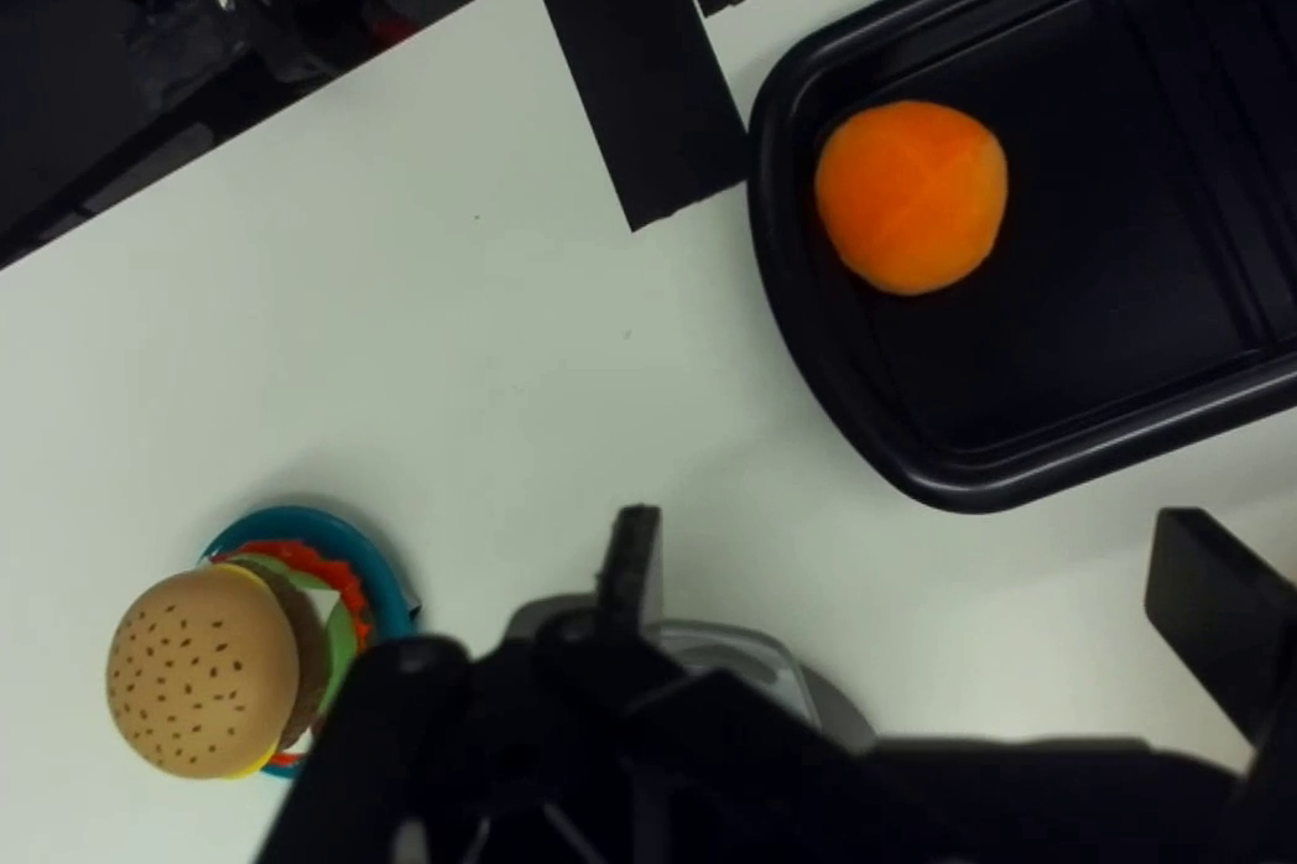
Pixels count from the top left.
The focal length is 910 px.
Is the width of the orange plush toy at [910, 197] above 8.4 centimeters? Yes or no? No.
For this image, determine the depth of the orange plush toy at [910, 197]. Approximately 25.3 centimeters.
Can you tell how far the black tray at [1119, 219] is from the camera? Approximately 28.1 centimeters.
